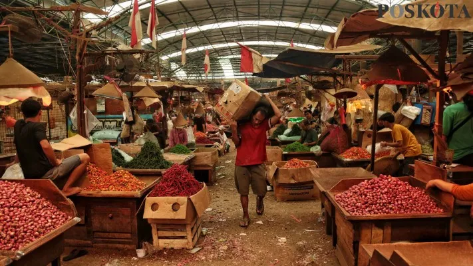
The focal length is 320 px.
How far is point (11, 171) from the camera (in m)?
4.016
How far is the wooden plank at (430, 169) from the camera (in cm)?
339.1
